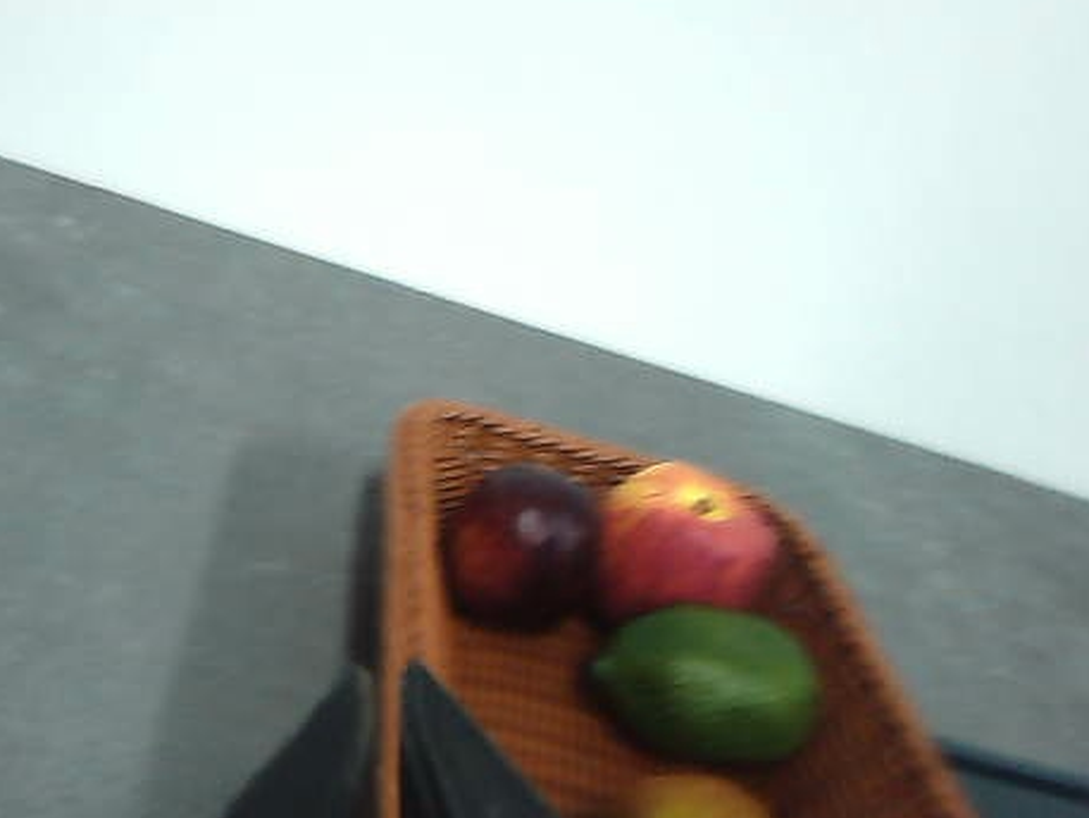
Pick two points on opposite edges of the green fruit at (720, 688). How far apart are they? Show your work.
Physical size: about 7.9 cm
Opposite edges: (590, 667), (818, 705)
Apparent size = sqrt((818 - 590)^2 + (705 - 667)^2) = 231 px
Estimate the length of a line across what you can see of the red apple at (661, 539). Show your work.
Physical size: about 7.0 cm
Opposite edges: (600, 544), (776, 531)
Apparent size = sqrt((776 - 600)^2 + (544 - 531)^2) = 176 px
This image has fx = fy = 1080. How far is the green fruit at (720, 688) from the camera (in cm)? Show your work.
Depth = focal length * physical size / apparent size = 1080 * 7.9 / 231 = 36.9 cm
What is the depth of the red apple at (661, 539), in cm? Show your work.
Depth = focal length * physical size / apparent size = 1080 * 7.0 / 176 = 43.0 cm
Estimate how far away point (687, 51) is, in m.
0.669
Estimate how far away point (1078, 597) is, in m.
0.682
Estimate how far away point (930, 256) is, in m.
0.744
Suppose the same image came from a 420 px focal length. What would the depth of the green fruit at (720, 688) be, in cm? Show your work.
Depth = focal length * physical size / apparent size = 420 * 7.9 / 231 = 14.4 cm
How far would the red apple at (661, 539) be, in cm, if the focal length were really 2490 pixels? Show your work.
Depth = focal length * physical size / apparent size = 2490 * 7.0 / 176 = 99.0 cm
